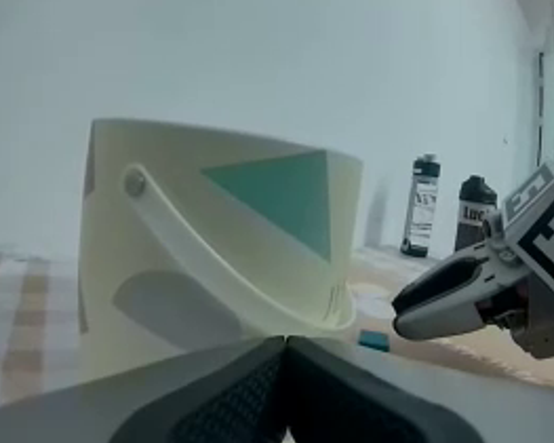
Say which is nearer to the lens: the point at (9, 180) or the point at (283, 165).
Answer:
The point at (283, 165).
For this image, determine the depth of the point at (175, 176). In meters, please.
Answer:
0.127 metres.
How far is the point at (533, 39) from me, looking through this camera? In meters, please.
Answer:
1.940 metres.
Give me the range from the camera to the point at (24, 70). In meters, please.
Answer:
0.334 metres.
